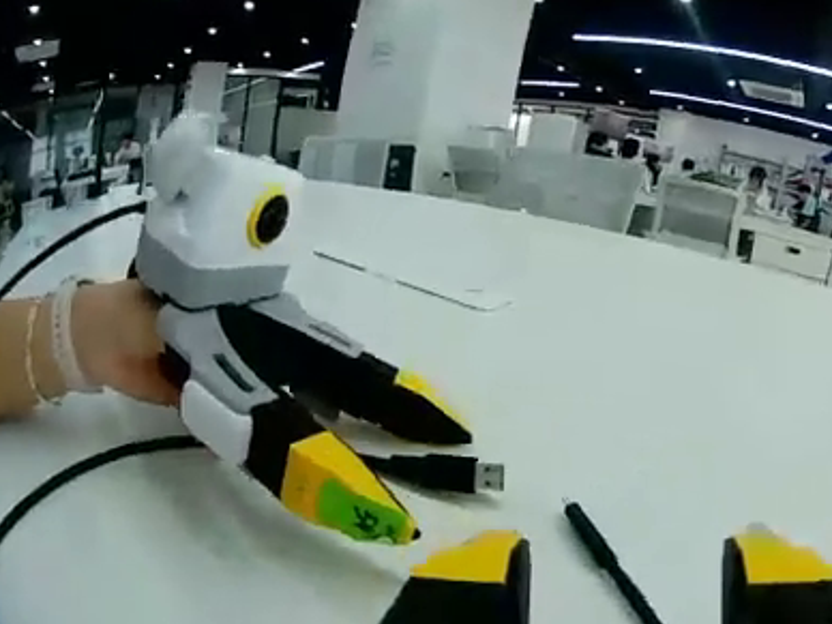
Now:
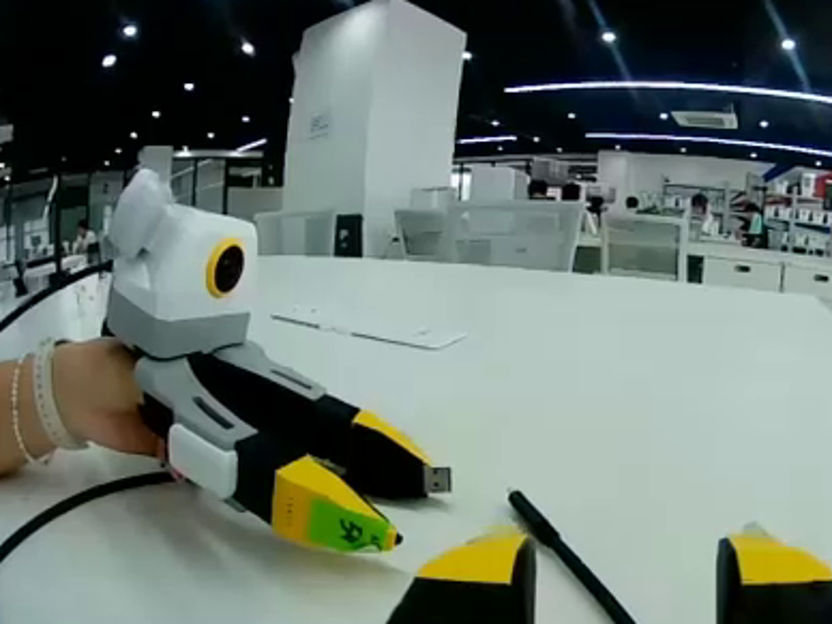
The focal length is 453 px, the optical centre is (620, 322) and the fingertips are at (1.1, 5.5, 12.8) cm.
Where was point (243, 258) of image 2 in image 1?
[288, 208]
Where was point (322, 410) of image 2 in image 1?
[360, 368]
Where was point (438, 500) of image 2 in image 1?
[486, 497]
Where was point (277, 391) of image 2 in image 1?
[313, 345]
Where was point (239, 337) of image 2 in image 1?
[275, 289]
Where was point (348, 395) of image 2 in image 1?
[387, 355]
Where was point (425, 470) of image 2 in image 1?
[476, 467]
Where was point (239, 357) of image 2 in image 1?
[273, 308]
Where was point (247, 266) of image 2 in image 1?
[291, 216]
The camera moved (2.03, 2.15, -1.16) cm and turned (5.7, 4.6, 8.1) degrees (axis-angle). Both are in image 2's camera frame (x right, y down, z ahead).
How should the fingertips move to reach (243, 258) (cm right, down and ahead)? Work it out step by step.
Match in image 1: (288, 208)
Lens distortion: too large to triangulate
Depth ≈ 15.6 cm
Right of the camera ≈ -17.7 cm
Down from the camera ≈ -3.0 cm
Offset = (right, down, depth) − fingertips = (-17.7, -3.0, 15.6) − (1.1, 5.5, 12.8) = (-18.8, -8.5, 2.8) cm
Between the fingers? no
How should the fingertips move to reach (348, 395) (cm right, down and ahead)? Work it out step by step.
Match in image 1: (387, 355)
Lens distortion: too large to triangulate
Depth ≈ 28.3 cm
Right of the camera ≈ -19.8 cm
Down from the camera ≈ 5.3 cm
Offset = (right, down, depth) − fingertips = (-19.8, 5.3, 28.3) − (1.1, 5.5, 12.8) = (-20.9, -0.2, 15.5) cm
Between the fingers? no
